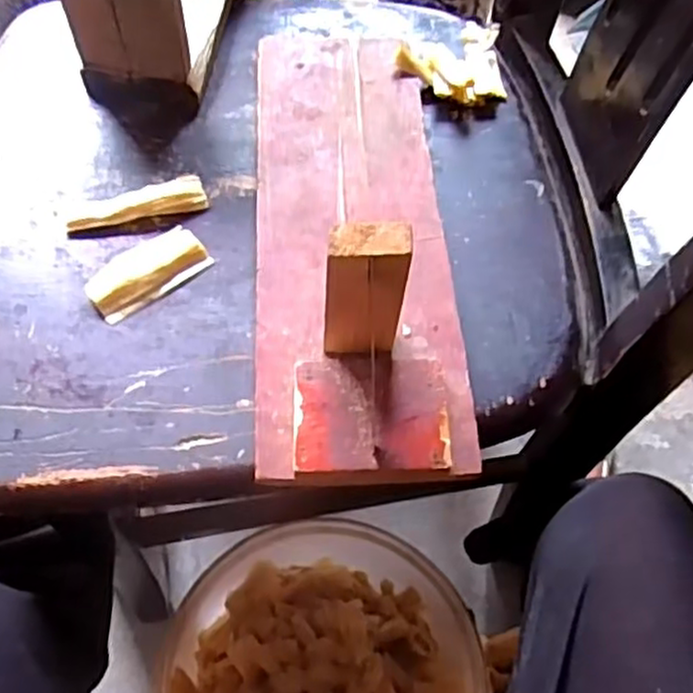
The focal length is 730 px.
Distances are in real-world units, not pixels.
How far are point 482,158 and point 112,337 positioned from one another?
28.2 cm

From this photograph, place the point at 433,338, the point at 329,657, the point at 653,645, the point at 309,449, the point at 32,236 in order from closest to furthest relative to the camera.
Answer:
the point at 653,645 → the point at 309,449 → the point at 433,338 → the point at 32,236 → the point at 329,657

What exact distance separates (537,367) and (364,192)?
6.21 inches

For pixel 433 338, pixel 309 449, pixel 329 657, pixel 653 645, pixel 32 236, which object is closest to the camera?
pixel 653 645

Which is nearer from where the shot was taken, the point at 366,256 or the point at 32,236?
the point at 366,256

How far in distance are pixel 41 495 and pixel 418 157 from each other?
31.2 cm

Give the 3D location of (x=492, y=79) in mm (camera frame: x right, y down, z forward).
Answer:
(107, -196, 538)

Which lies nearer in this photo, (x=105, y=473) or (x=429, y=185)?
(x=105, y=473)

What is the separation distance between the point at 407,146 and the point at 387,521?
1.456 feet

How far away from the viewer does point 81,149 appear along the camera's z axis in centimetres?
50.9

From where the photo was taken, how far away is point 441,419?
15.29 inches

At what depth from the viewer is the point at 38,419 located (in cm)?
40.6

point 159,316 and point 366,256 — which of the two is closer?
point 366,256

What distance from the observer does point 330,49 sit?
55.0 cm

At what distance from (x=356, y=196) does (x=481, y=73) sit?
0.153 metres

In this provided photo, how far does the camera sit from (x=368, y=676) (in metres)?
0.544

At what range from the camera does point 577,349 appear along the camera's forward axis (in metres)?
0.444

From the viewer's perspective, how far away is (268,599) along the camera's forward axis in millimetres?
618

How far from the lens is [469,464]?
15.21 inches

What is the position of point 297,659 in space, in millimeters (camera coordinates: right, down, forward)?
(-38, 241, 565)

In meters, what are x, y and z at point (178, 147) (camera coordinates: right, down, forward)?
(-0.118, -0.140, 0.514)

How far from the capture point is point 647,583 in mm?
341

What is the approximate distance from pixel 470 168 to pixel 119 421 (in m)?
0.291
